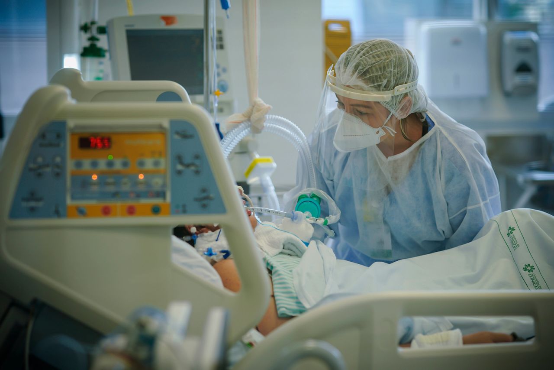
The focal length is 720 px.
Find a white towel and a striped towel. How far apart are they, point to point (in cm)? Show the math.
White towel: at (315, 274), depth: about 172.1 cm
Striped towel: at (284, 284), depth: about 169.3 cm
Gap in the image plane: about 7.7 cm
Depth gap = 172.1 - 169.3 = 2.8 cm
Straight-line distance = sqrt(gap in the image plane^2 + depth gap^2) = sqrt(7.7^2 + 2.8^2) = 8.2 cm
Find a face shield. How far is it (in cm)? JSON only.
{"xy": [361, 115], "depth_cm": 196.8}
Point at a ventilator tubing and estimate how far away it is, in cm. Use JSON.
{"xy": [284, 132], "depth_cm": 219.7}
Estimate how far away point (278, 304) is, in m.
1.654
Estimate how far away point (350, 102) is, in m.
1.961
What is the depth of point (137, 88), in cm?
184.0
